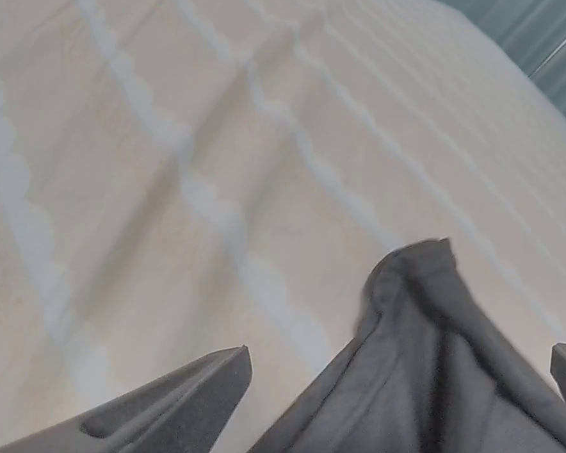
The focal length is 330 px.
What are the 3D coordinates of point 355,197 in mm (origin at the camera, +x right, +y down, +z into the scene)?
(42, -17, 194)

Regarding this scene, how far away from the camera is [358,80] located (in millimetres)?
276

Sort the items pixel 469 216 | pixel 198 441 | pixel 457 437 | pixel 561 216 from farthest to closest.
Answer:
pixel 561 216 > pixel 469 216 > pixel 457 437 > pixel 198 441

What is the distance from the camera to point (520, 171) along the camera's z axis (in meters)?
0.318

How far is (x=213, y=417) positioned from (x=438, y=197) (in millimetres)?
205

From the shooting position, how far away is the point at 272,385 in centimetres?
12.5

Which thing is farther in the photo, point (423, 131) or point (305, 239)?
point (423, 131)

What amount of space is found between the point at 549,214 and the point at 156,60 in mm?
399

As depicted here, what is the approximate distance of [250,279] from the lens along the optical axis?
0.145 meters

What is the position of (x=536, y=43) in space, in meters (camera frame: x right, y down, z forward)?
(0.915, -0.705, 0.879)

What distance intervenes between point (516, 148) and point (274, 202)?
371 mm

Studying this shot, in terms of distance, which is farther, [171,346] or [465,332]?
[465,332]

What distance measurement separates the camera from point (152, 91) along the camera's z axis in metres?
0.182

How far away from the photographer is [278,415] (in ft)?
0.392

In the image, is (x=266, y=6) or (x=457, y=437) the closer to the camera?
(x=457, y=437)

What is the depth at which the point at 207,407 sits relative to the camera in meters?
0.085

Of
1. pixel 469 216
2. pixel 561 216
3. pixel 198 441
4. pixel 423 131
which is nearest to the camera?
pixel 198 441

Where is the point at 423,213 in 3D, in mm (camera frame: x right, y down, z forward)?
(93, -8, 209)

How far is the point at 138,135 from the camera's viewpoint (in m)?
0.163

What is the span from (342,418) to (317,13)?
1.219ft

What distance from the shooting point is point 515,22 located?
90.9 centimetres

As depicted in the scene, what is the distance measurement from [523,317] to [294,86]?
235mm

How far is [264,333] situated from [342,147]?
0.433ft
